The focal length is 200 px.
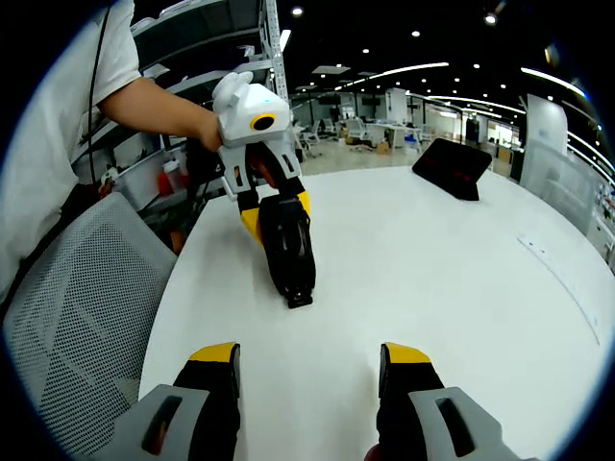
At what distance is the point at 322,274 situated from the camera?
0.224 meters

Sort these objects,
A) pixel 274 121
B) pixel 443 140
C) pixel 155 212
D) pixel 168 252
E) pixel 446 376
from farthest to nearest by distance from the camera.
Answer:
1. pixel 155 212
2. pixel 443 140
3. pixel 168 252
4. pixel 274 121
5. pixel 446 376

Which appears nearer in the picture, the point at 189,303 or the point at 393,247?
the point at 189,303

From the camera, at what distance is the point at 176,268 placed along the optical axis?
26.0cm

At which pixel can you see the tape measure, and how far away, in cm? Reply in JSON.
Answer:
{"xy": [287, 247], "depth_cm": 18.3}

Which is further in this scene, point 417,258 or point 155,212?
point 155,212

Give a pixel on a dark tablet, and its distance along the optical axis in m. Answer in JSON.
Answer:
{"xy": [451, 164], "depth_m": 0.391}

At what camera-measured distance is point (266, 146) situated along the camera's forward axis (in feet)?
0.744

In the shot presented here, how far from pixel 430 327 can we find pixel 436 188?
375mm

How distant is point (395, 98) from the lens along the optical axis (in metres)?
4.105

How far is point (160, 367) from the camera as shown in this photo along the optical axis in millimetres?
130

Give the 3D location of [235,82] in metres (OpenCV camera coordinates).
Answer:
(-0.077, -0.170, 0.153)

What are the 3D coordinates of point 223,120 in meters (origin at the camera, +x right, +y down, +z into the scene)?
(-0.094, -0.135, 0.178)

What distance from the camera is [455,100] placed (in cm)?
350.1

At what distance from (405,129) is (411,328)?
453.8cm

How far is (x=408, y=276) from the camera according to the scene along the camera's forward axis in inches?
8.03

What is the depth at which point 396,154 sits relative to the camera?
3.425 meters

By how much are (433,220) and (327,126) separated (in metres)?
5.461

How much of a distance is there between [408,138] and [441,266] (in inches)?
182.50
